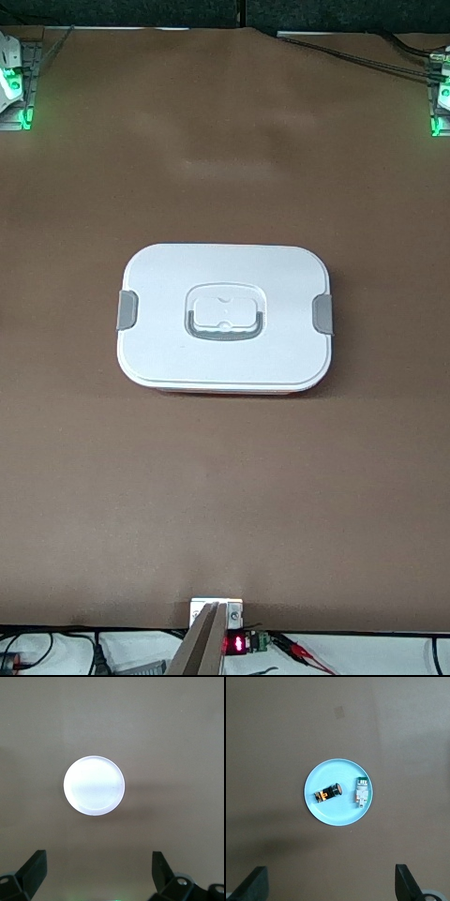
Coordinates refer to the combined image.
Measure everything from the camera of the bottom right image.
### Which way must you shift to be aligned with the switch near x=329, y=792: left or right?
left

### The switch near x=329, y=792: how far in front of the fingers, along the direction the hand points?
0.412m

